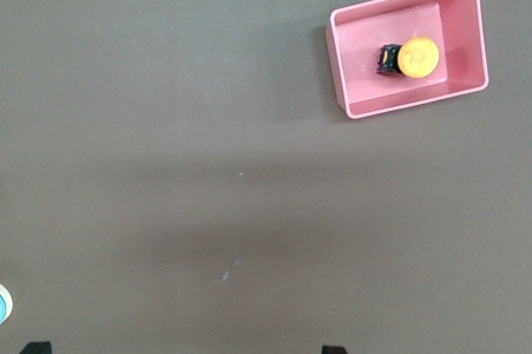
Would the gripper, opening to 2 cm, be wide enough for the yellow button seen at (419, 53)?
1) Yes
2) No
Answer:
2) No
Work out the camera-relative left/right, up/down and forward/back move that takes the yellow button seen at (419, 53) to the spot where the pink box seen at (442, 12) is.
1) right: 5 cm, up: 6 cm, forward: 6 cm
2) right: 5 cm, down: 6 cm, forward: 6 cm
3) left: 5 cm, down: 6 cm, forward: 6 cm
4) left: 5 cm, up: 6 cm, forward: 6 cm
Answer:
1) right: 5 cm, up: 6 cm, forward: 6 cm
